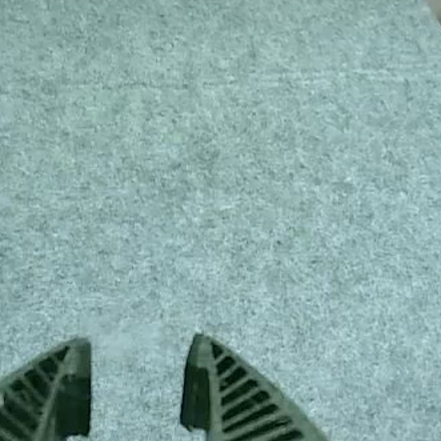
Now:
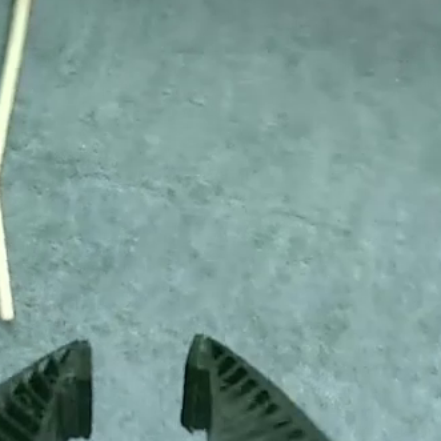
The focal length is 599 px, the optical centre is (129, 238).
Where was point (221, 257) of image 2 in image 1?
[91, 130]
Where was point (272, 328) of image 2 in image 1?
[158, 173]
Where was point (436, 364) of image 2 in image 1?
[303, 163]
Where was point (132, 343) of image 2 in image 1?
[40, 217]
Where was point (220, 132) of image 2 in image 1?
[49, 36]
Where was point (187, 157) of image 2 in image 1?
[28, 62]
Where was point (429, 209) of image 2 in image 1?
[247, 53]
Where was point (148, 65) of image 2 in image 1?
out of view
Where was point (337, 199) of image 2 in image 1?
[170, 63]
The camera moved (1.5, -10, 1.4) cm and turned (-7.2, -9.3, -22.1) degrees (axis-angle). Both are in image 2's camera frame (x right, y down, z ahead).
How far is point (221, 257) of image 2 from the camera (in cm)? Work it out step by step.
Match in image 1: (91, 130)
Lens distortion: small
Corrected for the turn = (91, 130) rotated by (7.2, 9.3, 22.1) degrees = (247, 63)
Parallax in y = 63 - 257 = -194 px
Pixels from centre = 63 - 238 = -175 px
Depth = (focal length * move down - pixels from centre * move ahead) / parallax = (599 * (-10) - (-175) * 1.4) / (-194) = (-5990 - (-245)) / (-194) = -5745 / (-194) = 29.6 cm
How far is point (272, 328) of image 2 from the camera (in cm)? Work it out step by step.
Match in image 1: (158, 173)
Lens distortion: small
Corrected for the turn = (158, 173) rotated by (7.2, 9.3, 22.1) degrees = (295, 130)
Parallax in y = 130 - 328 = -198 px
Pixels from centre = 130 - 238 = -108 px
Depth = (focal length * move down - pixels from centre * move ahead) / parallax = (599 * (-10) - (-108) * 1.4) / (-198) = (-5990 - (-151.2)) / (-198) = -5838.8 / (-198) = 29.5 cm
